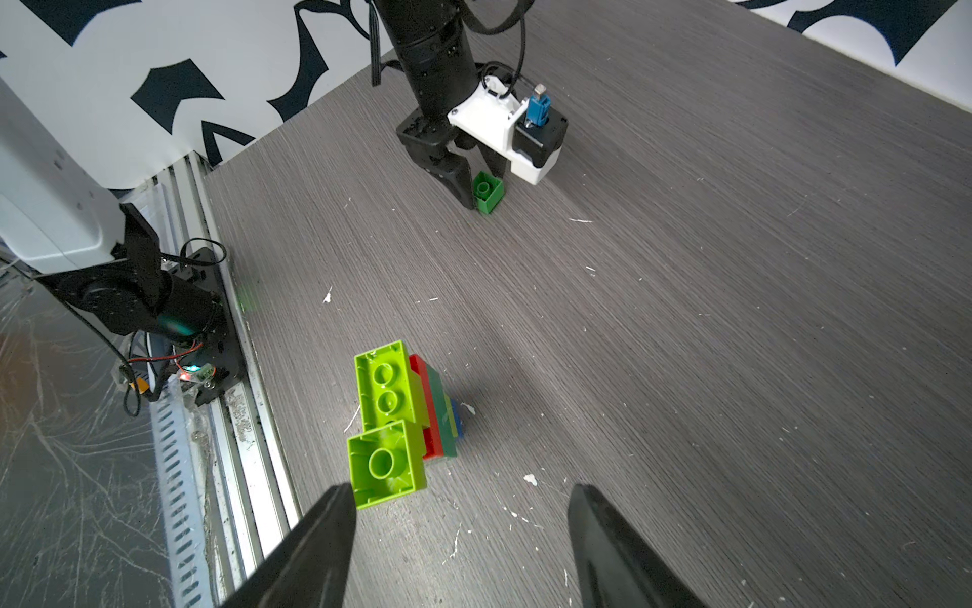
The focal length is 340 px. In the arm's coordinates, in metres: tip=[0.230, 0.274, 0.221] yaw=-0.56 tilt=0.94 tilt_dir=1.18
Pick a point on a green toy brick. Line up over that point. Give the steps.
Green toy brick: at (386, 452)
Going straight down, the gripper lands at: (526, 491)
Error right in the picture ≈ -0.058 m
Error up in the picture ≈ 0.018 m
Picture right, in the arm's axes = (cos(yaw), sin(yaw)) = (cos(-0.56), sin(-0.56)) = (0.847, -0.531)
Picture up, in the arm's axes = (-sin(yaw), cos(yaw)) = (0.531, 0.847)
Move = error right × picture right + error up × picture up = -0.058 × (0.847, -0.531) + 0.018 × (0.531, 0.847) = (-0.040, 0.046) m
Goal = tip + move = (0.230, 0.274) + (-0.040, 0.046) = (0.190, 0.320) m
Distance to move = √((-0.040)² + 0.046²) = 0.061 m
Lined up to begin with (within 0.02 m)? 0.061 ≥ 0.02, so no
